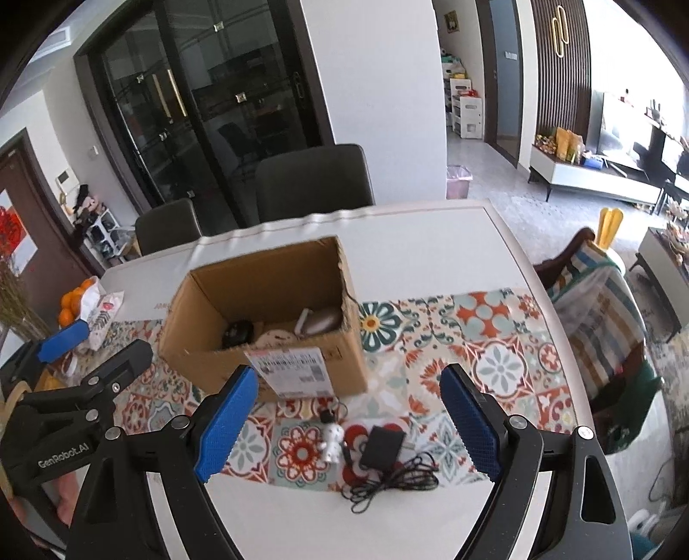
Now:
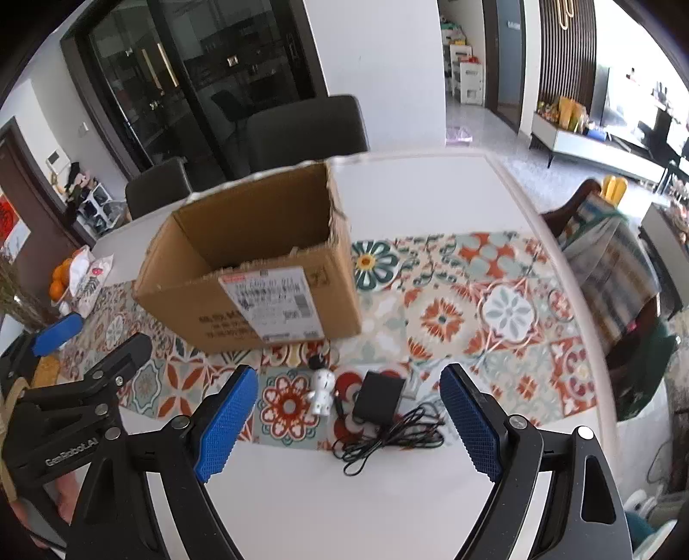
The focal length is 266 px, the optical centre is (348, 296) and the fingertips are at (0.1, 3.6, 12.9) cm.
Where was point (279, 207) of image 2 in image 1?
[292, 274]
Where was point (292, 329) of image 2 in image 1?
[306, 389]
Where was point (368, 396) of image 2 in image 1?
[373, 446]
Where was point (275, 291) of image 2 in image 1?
[294, 363]
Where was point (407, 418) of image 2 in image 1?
[407, 465]
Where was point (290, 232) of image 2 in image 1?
[302, 294]
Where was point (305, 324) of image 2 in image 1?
[318, 385]
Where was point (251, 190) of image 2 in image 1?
[267, 258]
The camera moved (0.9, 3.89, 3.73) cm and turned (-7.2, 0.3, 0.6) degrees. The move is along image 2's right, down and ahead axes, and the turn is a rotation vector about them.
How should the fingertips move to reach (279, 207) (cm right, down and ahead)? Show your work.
In image 1: (292, 274)
Lens distortion: too large to triangulate
Estimated depth ≈ 32.0 cm
Right of the camera ≈ -8.9 cm
Down from the camera ≈ -11.4 cm
From the fingertips = (right, down, depth) - fingertips = (-8.9, -11.4, 32.0) - (0.1, 3.6, 12.9) = (-9.0, -15.0, 19.1) cm
Between the fingers? no
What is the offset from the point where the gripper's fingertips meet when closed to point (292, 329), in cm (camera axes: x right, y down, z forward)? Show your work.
In image 1: (306, 389)
Lens distortion: too large to triangulate
Estimated depth ≈ 28.7 cm
Right of the camera ≈ -6.2 cm
Down from the camera ≈ 3.6 cm
From the fingertips = (right, down, depth) - fingertips = (-6.2, 3.6, 28.7) - (0.1, 3.6, 12.9) = (-6.3, 0.0, 15.8) cm
Between the fingers? no
